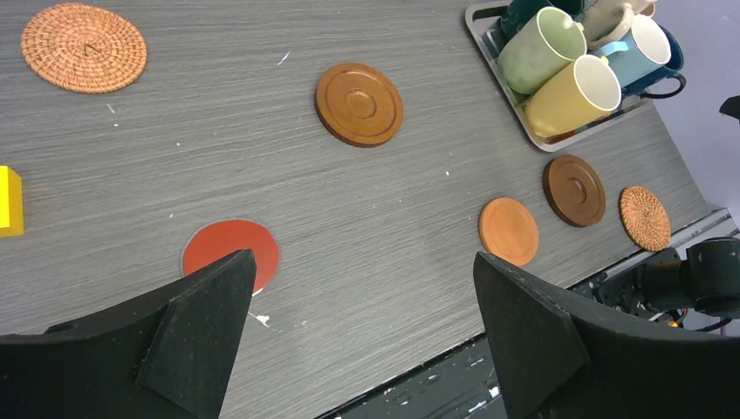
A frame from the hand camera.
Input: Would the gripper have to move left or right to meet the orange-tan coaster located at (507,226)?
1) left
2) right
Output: 2
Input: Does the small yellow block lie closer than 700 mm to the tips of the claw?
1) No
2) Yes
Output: 2
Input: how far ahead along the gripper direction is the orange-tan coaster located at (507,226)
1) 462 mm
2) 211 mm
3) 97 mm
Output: 2
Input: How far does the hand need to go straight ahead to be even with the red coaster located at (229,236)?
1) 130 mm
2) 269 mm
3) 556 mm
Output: 1
